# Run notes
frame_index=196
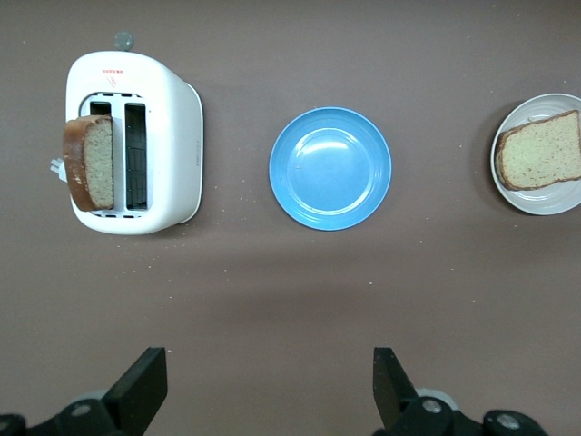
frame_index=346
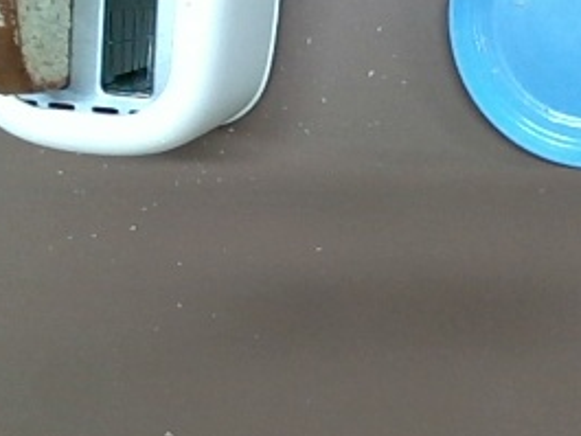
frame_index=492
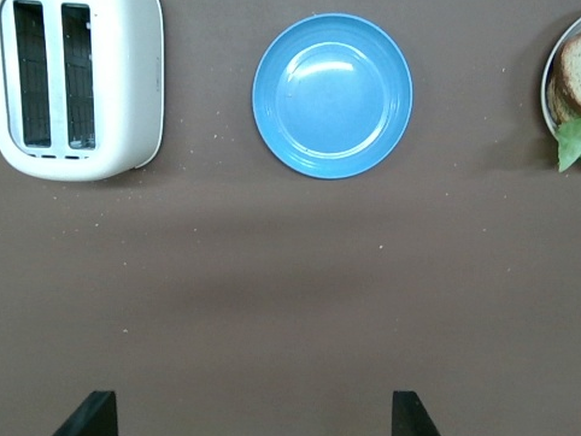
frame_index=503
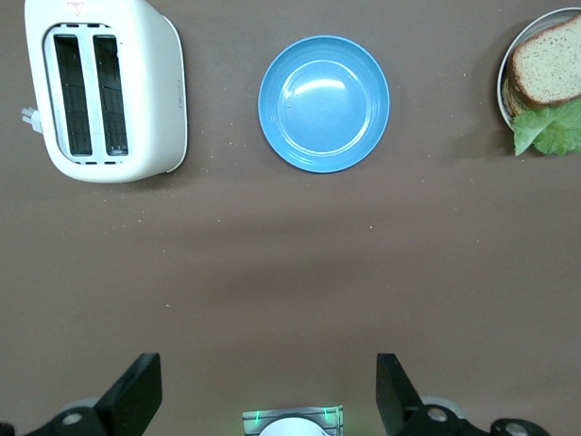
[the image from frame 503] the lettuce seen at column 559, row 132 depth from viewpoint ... 0.555 m
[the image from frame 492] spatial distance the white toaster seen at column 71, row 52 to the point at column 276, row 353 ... 0.470 m
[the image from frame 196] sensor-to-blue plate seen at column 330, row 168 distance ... 0.588 m
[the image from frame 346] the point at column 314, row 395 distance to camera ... 0.631 m
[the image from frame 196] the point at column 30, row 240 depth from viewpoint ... 0.598 m
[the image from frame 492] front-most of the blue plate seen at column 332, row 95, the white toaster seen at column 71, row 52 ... The white toaster
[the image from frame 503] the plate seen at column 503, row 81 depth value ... 0.560 m
